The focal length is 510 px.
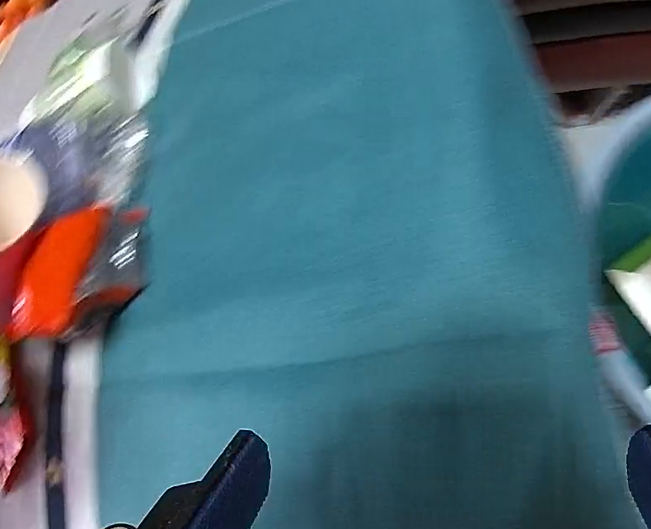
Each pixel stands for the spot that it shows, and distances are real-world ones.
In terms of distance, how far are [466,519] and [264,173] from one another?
0.175 m

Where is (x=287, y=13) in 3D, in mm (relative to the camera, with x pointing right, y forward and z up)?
(-31, 294, 157)

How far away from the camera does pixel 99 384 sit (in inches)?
9.37

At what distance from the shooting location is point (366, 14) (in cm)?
25.8

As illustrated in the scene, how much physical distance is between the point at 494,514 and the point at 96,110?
30.7 centimetres

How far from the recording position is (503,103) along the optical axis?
0.679 ft

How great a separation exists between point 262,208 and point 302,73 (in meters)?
0.082

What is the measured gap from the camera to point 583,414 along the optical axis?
0.506 ft

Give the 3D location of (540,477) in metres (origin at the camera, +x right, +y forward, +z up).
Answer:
(0.069, 0.146, -0.071)

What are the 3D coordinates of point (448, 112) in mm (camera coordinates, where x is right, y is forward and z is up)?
(50, 204, 65)

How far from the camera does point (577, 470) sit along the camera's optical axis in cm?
14.7

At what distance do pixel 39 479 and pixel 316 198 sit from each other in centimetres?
21.9

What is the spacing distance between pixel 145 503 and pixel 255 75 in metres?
0.228

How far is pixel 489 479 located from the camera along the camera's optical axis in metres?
0.149

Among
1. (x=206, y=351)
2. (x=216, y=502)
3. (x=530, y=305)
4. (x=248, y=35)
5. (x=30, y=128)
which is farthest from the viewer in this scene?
(x=248, y=35)

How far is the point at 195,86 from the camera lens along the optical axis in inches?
11.80

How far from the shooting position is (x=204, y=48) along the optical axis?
0.316 meters

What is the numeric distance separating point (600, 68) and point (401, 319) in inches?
22.29

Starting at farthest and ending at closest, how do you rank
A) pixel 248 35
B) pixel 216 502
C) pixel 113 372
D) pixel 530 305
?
pixel 248 35
pixel 113 372
pixel 530 305
pixel 216 502

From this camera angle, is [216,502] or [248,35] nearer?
[216,502]

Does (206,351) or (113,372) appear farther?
(113,372)

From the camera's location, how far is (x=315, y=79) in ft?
0.831

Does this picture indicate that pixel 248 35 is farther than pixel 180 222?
Yes
